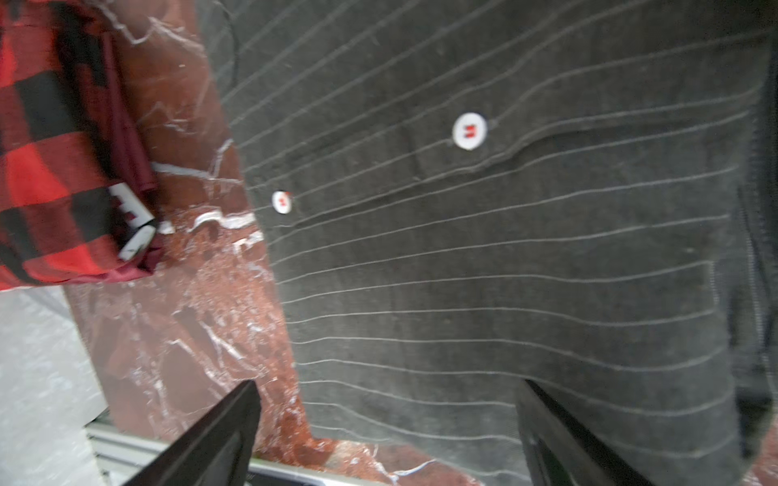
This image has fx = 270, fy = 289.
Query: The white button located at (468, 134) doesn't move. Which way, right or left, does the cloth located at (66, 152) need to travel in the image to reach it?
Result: right
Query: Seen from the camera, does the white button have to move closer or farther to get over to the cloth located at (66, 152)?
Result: farther
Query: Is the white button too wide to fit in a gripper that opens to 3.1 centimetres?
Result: no
